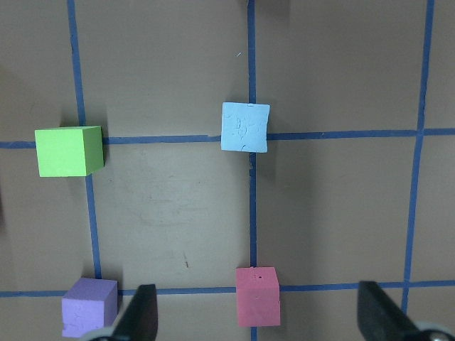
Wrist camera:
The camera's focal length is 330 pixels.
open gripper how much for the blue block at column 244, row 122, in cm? 5.5
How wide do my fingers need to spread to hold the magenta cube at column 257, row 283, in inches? 2.3
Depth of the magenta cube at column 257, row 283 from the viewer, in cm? 46.8
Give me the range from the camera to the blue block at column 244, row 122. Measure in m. 0.411
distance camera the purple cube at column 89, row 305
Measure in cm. 45.9
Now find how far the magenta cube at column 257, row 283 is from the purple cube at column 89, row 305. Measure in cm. 23.6
